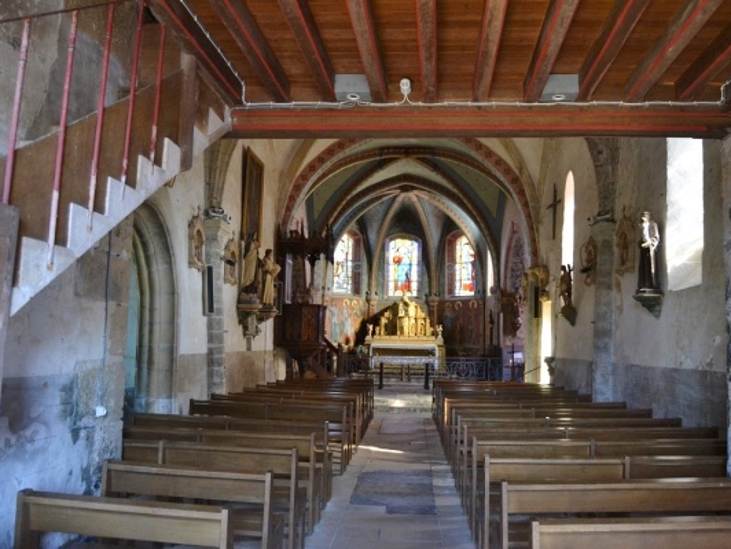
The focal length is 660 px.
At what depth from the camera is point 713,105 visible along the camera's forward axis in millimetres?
5577

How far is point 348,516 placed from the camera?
6189 millimetres

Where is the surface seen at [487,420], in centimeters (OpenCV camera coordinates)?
(132, 158, 712)

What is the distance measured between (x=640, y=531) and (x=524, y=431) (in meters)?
3.42

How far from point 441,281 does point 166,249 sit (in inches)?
821

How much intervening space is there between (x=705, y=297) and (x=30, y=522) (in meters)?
6.62

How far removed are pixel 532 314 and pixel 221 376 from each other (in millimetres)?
8610

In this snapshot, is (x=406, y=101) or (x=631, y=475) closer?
(x=631, y=475)

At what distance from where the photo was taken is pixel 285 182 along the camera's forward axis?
53.7ft

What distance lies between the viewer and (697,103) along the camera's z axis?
5.59m

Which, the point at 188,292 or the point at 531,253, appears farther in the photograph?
the point at 531,253

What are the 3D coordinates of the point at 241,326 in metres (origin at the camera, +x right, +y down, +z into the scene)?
(-2.36, 0.99, 12.61)

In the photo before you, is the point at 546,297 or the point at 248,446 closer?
the point at 248,446

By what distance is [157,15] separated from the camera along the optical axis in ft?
15.4

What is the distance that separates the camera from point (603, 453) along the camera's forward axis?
551cm

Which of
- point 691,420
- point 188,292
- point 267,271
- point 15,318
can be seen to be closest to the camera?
point 15,318

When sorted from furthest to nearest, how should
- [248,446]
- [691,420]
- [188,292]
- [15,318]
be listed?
1. [188,292]
2. [691,420]
3. [248,446]
4. [15,318]

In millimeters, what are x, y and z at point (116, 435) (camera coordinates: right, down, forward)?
(-2108, 1360, 5632)

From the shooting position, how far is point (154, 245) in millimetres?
9258

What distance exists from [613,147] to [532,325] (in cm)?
707

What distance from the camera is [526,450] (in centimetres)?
550

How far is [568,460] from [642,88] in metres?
3.19

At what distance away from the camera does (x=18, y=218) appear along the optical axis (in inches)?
126
